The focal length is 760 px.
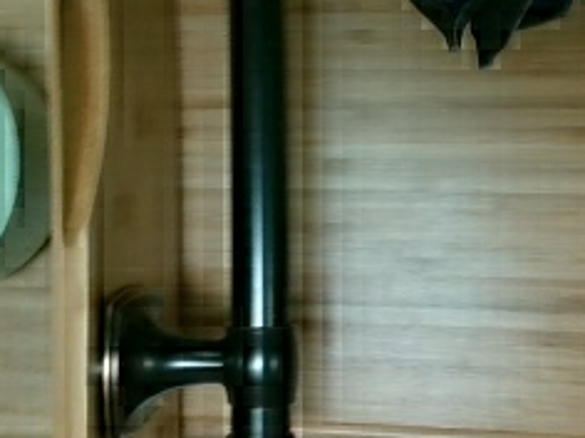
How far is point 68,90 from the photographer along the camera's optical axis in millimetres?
258

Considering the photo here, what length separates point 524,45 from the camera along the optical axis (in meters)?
0.321

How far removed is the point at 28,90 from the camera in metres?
0.314

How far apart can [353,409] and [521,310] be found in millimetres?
84

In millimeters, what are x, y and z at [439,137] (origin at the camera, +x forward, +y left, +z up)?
(327, -64, 35)

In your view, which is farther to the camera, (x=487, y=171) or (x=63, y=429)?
(x=487, y=171)

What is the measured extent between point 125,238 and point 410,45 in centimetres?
14.7

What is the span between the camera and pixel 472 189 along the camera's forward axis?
32.5 centimetres

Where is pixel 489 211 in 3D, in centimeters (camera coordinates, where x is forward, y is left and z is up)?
(32.4, -8.4, 0.3)

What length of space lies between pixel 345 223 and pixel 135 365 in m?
0.114

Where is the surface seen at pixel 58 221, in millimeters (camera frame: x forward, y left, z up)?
(253, 76, -1)

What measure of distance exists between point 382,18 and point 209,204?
112 millimetres

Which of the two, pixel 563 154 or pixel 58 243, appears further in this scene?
pixel 563 154

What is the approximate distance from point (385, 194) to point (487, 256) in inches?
1.99

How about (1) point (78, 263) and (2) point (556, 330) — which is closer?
(1) point (78, 263)

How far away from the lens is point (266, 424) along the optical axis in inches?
10.60

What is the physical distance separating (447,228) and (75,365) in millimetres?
161

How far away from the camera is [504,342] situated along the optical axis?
1.061 ft

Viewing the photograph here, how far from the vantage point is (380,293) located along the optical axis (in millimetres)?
333

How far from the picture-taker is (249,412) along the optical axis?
10.62 inches

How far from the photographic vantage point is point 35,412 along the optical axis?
0.347 meters
